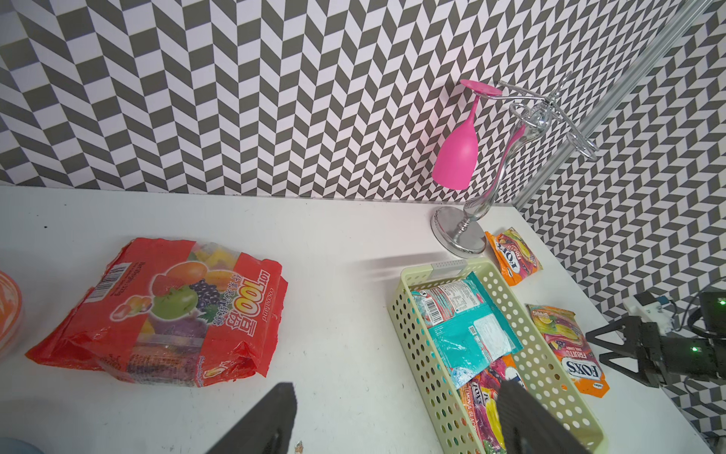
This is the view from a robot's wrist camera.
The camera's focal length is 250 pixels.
In this shot, which object is farther from the gripper's fingertips, the teal bag @ (475, 338) or the basket @ (548, 382)?
[1] the basket
[2] the teal bag
[1]
Assuming the gripper stays put, which way should the red bag @ (177, 319) be moved to align with it? Pick left or right.
[1] right
[2] left
[1]
Tell me whether the basket @ (548, 382) has to head closer to the camera or farther from the camera to reach the red bag @ (177, 319).
[1] farther
[2] closer
[2]
